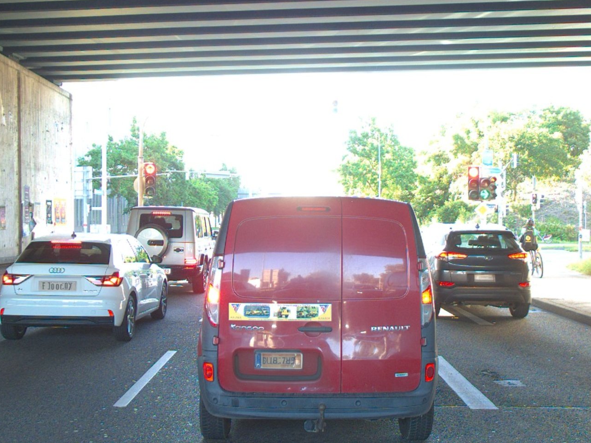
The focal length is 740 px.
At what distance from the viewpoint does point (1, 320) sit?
39.2 feet

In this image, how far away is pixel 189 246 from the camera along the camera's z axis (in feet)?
56.1

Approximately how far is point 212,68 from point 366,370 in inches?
562

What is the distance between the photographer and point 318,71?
19.0 meters

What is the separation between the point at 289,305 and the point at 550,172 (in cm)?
7053

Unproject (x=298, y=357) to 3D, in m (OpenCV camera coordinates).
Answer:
(0.02, 0.89, 5.10)

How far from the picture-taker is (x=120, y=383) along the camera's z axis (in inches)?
297

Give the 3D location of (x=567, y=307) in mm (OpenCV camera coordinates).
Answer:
(5114, 1544, 13754)

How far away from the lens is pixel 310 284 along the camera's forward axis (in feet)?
16.6

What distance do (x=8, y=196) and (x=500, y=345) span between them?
10.8m

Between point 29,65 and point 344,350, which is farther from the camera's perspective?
point 29,65

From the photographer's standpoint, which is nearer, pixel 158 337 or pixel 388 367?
pixel 388 367

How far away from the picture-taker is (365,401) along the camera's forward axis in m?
4.98

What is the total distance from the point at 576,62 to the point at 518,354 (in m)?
11.1

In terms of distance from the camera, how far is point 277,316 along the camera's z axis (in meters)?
5.04

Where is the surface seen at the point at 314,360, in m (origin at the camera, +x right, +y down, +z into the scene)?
(0.13, 0.89, 4.99)

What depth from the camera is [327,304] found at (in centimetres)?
508

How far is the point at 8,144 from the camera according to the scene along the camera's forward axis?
1591 cm

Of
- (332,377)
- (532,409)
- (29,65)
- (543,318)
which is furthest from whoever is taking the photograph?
(29,65)

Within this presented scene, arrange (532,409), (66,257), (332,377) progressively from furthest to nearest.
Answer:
(66,257) > (532,409) > (332,377)

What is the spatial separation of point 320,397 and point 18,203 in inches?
517

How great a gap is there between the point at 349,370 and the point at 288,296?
2.10ft

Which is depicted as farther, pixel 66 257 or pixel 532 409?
pixel 66 257
